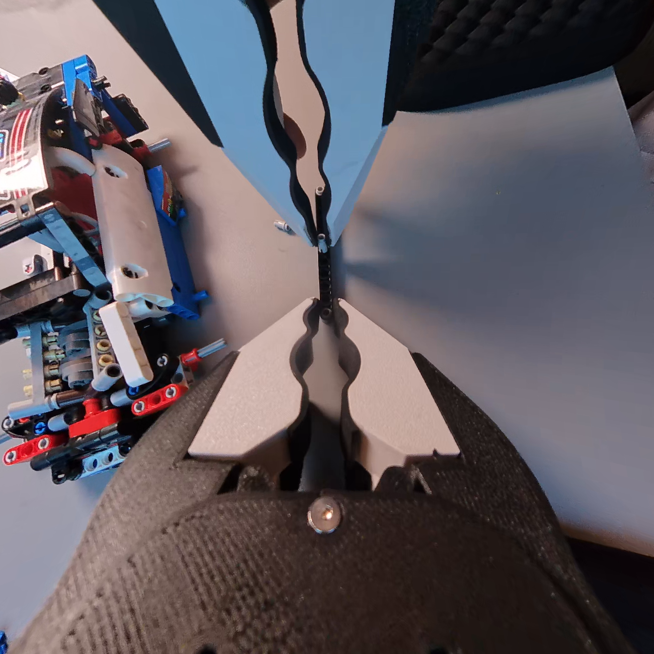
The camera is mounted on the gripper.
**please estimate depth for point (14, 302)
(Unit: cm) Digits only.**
12.1

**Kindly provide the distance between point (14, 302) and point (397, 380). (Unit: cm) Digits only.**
16.6

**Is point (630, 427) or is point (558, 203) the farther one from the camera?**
point (558, 203)

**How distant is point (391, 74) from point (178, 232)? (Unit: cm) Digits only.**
15.4

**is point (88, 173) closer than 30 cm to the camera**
yes

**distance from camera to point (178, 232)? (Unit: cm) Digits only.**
18.2

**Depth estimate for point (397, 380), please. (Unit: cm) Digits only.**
8.4

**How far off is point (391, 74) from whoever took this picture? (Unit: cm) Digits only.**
8.5

